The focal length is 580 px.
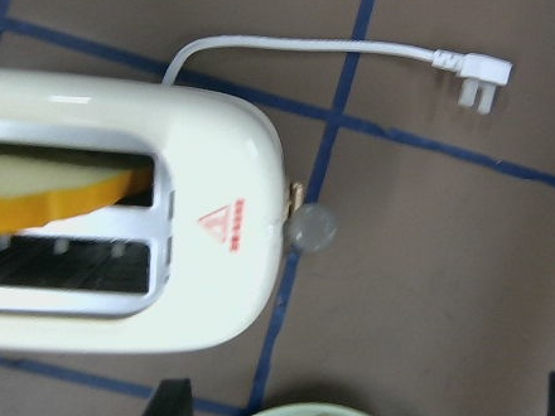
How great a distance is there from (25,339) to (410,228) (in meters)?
0.271

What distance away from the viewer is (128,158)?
28.2 centimetres

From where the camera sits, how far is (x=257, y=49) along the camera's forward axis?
415 millimetres

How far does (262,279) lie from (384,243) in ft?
0.601

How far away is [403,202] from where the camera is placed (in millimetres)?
436

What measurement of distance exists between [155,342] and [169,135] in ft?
0.322

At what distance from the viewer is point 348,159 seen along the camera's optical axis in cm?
43.0

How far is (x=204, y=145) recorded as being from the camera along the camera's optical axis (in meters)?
0.266

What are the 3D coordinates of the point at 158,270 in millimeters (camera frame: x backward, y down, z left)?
(-281, 29, 55)

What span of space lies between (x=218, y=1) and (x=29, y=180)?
0.737 feet

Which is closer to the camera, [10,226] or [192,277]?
[10,226]

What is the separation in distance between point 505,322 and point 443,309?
2.04 inches

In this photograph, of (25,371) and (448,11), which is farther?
(25,371)

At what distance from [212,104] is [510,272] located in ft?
0.957

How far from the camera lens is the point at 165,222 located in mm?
276

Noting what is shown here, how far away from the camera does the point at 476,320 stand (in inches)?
17.82

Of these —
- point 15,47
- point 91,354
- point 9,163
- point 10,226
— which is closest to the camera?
point 10,226

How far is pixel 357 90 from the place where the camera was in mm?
421

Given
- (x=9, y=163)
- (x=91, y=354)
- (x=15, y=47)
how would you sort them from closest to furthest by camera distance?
(x=9, y=163), (x=15, y=47), (x=91, y=354)

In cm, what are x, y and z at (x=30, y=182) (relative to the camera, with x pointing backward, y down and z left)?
(-23.7, -1.0, 9.6)

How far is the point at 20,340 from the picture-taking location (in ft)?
0.934

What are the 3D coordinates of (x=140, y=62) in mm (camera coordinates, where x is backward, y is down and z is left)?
(-416, -103, 96)
